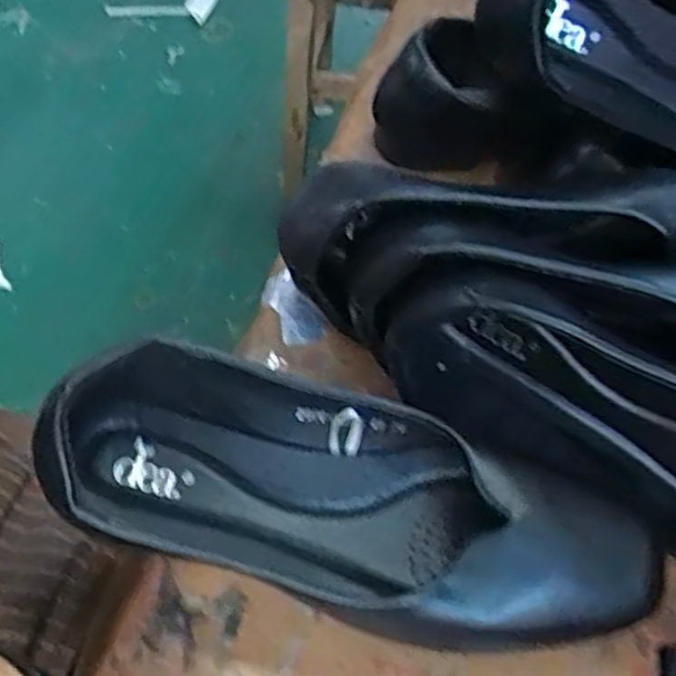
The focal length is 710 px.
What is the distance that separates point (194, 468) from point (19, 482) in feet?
0.424

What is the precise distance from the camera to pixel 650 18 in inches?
12.90

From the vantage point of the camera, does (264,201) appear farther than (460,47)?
Yes

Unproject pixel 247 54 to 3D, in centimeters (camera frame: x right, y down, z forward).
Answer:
(-20.5, -64.0, 160.9)

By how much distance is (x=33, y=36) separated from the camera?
5.288ft

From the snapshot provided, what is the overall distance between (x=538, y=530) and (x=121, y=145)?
140.2 centimetres

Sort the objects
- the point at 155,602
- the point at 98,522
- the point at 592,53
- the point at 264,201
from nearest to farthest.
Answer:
the point at 98,522 < the point at 155,602 < the point at 592,53 < the point at 264,201

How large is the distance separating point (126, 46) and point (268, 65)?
0.326m

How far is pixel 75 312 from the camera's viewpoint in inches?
47.38

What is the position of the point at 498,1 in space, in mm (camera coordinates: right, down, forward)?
(68, -143, 305)

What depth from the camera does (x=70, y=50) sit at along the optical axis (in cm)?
161.1

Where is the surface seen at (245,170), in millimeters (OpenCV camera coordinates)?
(-184, -333, 1416)

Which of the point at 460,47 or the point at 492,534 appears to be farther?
the point at 460,47

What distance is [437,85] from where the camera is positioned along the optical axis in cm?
35.8

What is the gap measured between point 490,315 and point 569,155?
0.327 ft

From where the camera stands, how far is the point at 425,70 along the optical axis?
36.1 cm

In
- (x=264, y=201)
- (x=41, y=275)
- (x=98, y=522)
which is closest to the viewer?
(x=98, y=522)

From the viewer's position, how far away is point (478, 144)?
362mm

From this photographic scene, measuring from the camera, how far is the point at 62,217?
4.349 ft

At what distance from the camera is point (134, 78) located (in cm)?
157.2

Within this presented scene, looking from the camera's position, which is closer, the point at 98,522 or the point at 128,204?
the point at 98,522

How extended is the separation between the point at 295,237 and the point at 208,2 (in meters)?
1.657
